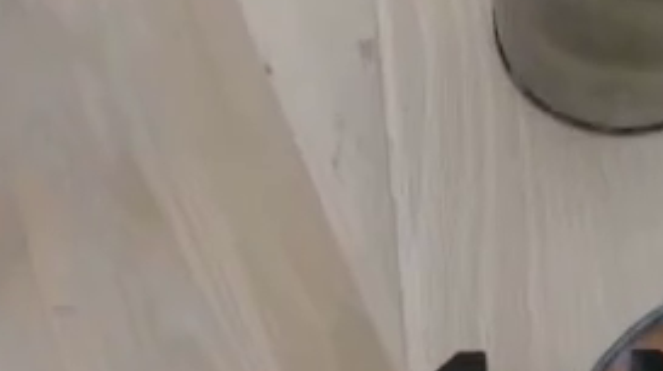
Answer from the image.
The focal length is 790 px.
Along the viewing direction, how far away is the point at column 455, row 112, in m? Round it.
Approximately 0.23 m
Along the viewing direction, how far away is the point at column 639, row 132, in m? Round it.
Approximately 0.22 m
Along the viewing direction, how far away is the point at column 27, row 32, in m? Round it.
Approximately 0.47 m
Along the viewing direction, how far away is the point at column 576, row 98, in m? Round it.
Approximately 0.21 m
